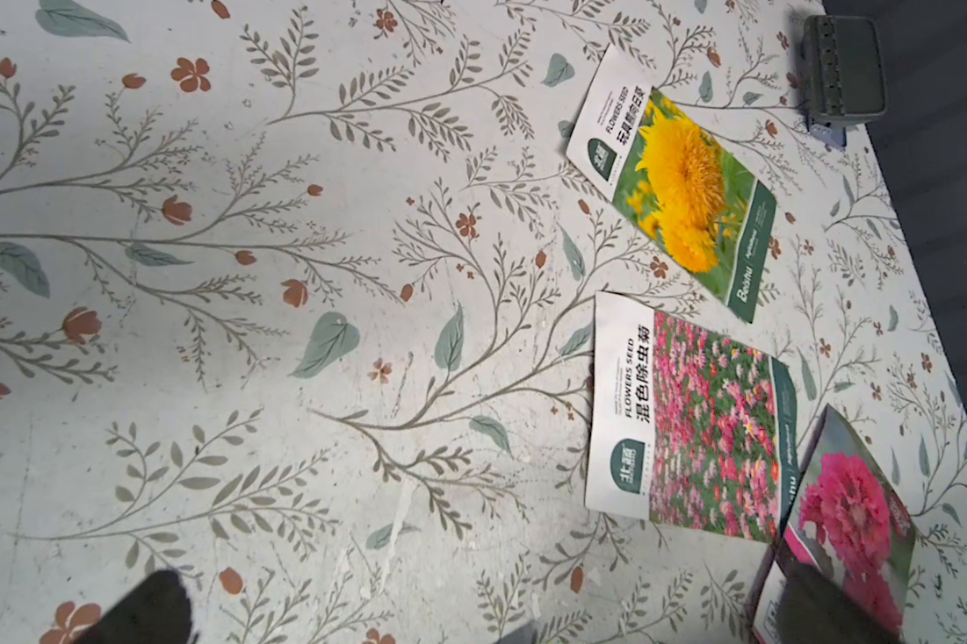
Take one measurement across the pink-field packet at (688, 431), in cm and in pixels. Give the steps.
Physical size ≈ 11.4 cm
Edges: (671, 524), (708, 331)
Apparent size = sqrt((708 - 671)^2 + (524 - 331)^2) = 197 px
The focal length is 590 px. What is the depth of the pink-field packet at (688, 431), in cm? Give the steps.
Depth = focal length * physical size / apparent size = 590 * 11.4 / 197 = 34.1 cm
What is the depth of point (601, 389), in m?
0.318
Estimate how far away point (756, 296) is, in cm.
40.9
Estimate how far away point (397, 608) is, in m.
0.240
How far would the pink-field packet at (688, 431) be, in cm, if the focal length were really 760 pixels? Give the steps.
Depth = focal length * physical size / apparent size = 760 * 11.4 / 197 = 44.0 cm
